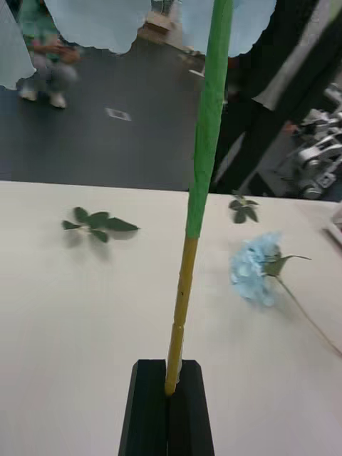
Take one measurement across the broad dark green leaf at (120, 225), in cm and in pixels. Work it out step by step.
True size ≈ 6.0 cm
Edges: (107, 222), (137, 229)
Size in the image = √((137 - 107)² + (229 - 222)²) = 31 px
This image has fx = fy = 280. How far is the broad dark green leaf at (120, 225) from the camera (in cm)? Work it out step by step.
Distance = focal length · true size / size in the image = 280 · 6.0 / 31 = 54.2 cm
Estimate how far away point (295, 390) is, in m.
0.459
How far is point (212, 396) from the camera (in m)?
0.390
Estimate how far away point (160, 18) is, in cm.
459.4
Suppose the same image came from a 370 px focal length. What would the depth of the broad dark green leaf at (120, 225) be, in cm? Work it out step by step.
Distance = focal length · true size / size in the image = 370 · 6.0 / 31 = 71.6 cm
